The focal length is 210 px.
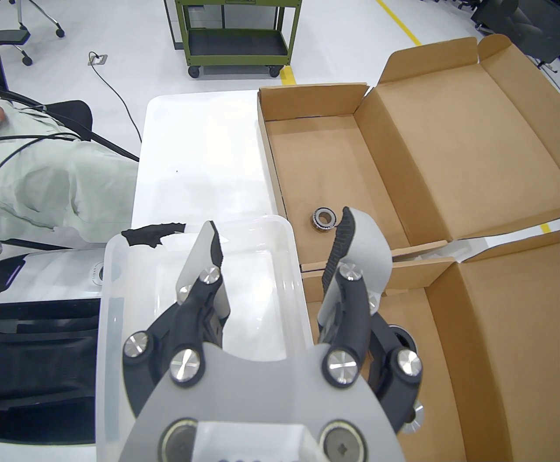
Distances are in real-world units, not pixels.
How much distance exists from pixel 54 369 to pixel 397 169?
87.5 centimetres

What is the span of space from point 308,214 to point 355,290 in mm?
264

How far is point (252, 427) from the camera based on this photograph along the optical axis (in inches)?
1.74

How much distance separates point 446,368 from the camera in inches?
10.14

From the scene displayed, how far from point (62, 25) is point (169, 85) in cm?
140.4

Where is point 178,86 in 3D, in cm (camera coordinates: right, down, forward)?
(-60.0, -85.5, 127.3)

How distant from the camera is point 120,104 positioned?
1.183m

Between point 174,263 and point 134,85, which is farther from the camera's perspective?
point 134,85

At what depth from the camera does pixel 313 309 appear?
0.284 m

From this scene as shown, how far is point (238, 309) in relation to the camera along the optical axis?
0.283m

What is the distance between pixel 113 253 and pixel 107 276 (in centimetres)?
2.4

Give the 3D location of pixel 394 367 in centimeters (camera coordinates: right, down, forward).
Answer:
(3.7, 4.5, 6.2)

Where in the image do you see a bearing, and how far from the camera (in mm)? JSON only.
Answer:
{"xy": [323, 217], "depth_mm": 336}

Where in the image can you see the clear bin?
(107, 284)

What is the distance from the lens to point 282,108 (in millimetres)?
389

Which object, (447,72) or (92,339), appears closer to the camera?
(447,72)

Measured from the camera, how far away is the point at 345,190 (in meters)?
0.358

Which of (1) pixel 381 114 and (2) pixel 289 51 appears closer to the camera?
(1) pixel 381 114

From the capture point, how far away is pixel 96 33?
1458 millimetres

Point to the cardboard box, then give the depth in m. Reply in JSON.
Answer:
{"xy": [341, 158], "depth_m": 0.384}
